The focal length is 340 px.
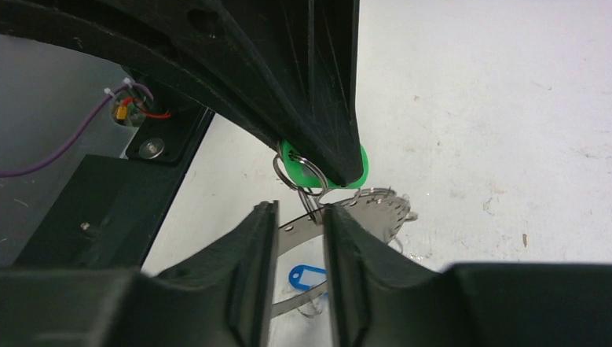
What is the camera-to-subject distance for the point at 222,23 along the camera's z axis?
0.081 metres

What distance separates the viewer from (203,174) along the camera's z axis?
37.9 cm

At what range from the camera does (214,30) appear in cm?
8.3

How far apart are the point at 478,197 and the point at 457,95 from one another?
5.40 inches

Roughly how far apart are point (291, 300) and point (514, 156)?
268 millimetres

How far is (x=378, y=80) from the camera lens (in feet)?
1.410

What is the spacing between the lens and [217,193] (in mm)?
364

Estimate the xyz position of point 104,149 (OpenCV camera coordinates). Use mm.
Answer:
(-246, -29, 413)

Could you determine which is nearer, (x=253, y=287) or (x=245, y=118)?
(x=253, y=287)

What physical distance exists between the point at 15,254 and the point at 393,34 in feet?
1.709

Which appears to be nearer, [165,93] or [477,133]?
[477,133]

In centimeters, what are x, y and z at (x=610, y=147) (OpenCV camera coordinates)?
(31.1, -2.7, 34.4)

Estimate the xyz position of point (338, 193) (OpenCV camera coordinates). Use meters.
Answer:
(0.033, 0.021, 0.347)

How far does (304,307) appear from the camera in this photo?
292 millimetres

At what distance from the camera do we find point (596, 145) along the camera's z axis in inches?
13.65

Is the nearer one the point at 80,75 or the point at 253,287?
the point at 253,287

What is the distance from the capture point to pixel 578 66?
0.407 meters

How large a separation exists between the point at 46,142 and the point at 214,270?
1.560 ft

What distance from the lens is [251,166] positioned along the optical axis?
37.9cm

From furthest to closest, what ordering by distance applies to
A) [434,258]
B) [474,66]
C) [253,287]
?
[474,66]
[434,258]
[253,287]

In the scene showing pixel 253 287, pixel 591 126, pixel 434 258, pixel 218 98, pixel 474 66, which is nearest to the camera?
pixel 253 287

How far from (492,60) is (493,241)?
24.8 cm

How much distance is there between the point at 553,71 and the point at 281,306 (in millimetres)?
416
